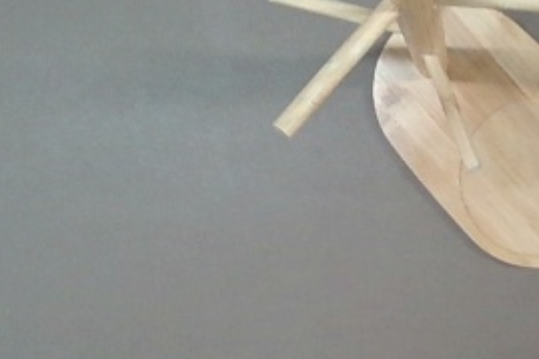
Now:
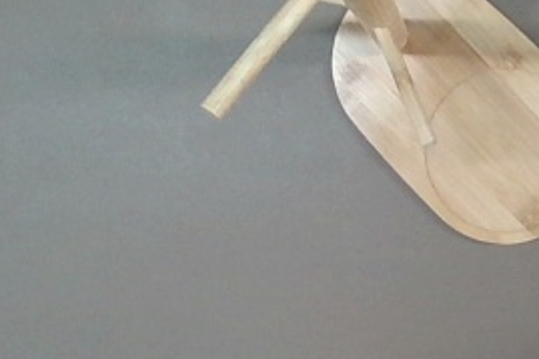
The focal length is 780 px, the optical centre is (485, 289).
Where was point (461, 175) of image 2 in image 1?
[494, 199]
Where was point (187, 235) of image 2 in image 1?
[223, 248]
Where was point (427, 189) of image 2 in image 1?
[460, 211]
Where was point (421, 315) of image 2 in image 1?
[449, 335]
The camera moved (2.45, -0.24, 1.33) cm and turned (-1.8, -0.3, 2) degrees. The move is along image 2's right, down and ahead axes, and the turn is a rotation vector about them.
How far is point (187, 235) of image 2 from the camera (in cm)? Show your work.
Same point in image 1: (223, 248)
Lens distortion: small
Without the rotation = (223, 248) rotated by (1.8, 0.3, -2) degrees = (225, 233)
Parallax in x = 225 - 187 = 38 px
Pixels from centre = 225 - 485 = -260 px
Depth = (focal length * move right - pixels from centre * move ahead) / parallax = (780 * 2.45 - (-260) * 1.33) / 38 = (1911 - (-345.8)) / 38 = 2256.8 / 38 = 59.4 cm
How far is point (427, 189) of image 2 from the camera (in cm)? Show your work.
Same point in image 1: (460, 211)
Lens distortion: small
Without the rotation = (460, 211) rotated by (1.8, 0.3, -2) degrees = (461, 187)
Parallax in x = 461 - 427 = 34 px
Pixels from centre = 461 - 485 = -24 px
Depth = (focal length * move right - pixels from centre * move ahead) / parallax = (780 * 2.45 - (-24) * 1.33) / 34 = (1911 - (-31.92)) / 34 = 1942.92 / 34 = 57.1 cm
